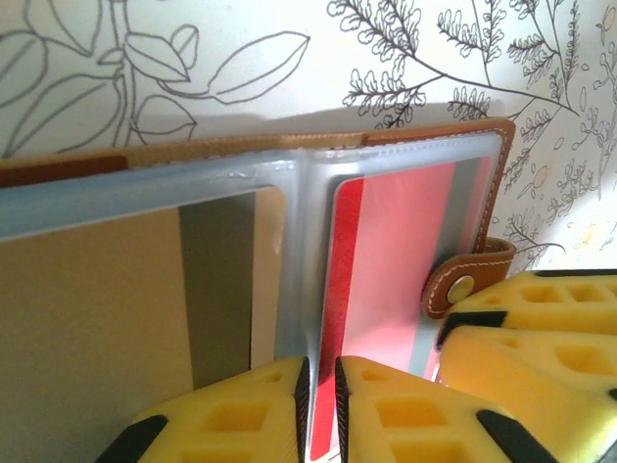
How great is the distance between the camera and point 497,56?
99 millimetres

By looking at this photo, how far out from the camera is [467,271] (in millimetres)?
108

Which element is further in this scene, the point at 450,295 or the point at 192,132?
the point at 450,295

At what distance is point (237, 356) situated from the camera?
75 mm

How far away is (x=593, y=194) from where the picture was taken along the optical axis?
186 millimetres

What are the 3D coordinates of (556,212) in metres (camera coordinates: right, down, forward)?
(0.111, -0.008, 0.167)

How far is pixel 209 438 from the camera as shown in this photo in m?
0.058

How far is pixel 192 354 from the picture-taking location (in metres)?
0.068

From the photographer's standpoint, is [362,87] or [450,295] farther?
[450,295]

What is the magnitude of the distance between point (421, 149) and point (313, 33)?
0.034 meters

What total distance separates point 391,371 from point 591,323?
2.44 inches

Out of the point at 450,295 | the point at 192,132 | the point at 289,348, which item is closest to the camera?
the point at 192,132

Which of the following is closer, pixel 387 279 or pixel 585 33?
pixel 387 279

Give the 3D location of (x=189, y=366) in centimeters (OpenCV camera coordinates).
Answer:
(-2.1, 2.4, 6.9)

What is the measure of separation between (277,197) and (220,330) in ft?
0.087

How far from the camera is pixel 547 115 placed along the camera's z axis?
0.419 feet

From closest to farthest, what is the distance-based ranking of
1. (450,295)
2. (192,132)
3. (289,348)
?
1. (192,132)
2. (289,348)
3. (450,295)

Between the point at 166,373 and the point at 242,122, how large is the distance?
0.046m

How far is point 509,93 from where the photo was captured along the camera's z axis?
11.0 cm

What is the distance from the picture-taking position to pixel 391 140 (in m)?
0.081

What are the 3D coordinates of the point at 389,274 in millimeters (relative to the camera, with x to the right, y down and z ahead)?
(20, 10, 93)

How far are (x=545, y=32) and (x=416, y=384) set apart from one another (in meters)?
0.105

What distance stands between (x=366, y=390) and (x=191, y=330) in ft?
0.111
